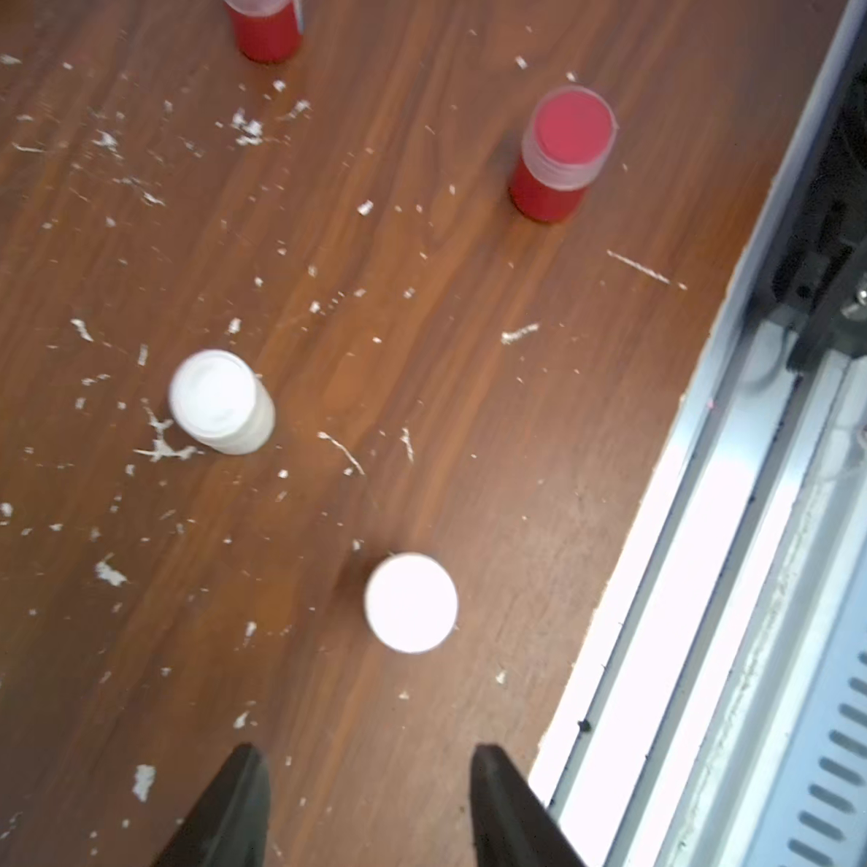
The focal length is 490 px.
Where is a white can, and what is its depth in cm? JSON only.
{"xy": [222, 406], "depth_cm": 18.8}
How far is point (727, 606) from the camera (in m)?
0.213
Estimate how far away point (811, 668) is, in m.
0.206
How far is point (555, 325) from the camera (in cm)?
22.7
